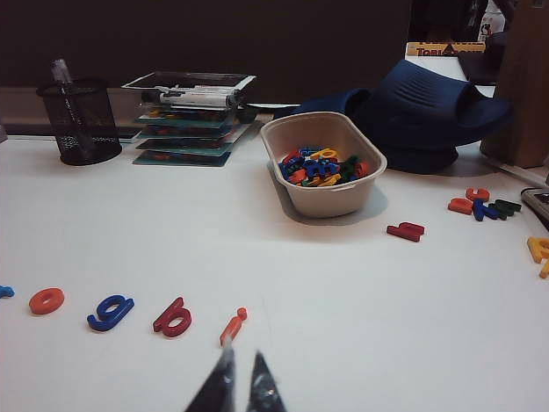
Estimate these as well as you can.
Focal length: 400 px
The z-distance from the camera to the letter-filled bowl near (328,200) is 15.4 inches.
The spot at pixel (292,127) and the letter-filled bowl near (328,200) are 6.9 inches apart.
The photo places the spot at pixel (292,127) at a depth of 21.0 inches.
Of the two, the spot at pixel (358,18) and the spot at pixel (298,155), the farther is the spot at pixel (358,18).
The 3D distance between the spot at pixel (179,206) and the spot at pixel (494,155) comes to 16.0 inches.
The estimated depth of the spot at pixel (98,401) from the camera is 9.9 inches.
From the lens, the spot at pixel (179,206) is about 17.9 inches away.
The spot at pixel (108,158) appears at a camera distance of 22.8 inches.
